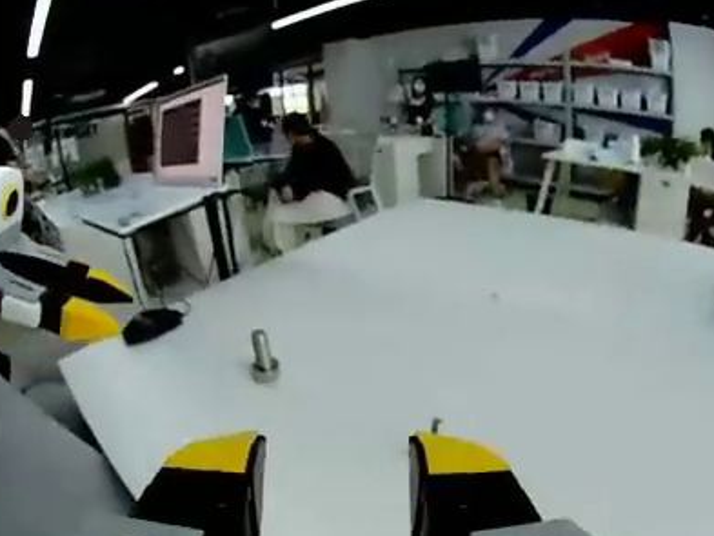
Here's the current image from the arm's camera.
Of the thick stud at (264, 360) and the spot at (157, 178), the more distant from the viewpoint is the spot at (157, 178).
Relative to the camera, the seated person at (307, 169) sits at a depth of 2.380 m.
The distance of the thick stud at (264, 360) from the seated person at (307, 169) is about 2.071 m.
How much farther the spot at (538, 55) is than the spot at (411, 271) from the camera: 3.681 m.
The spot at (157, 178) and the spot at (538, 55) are 5.477 m apart.
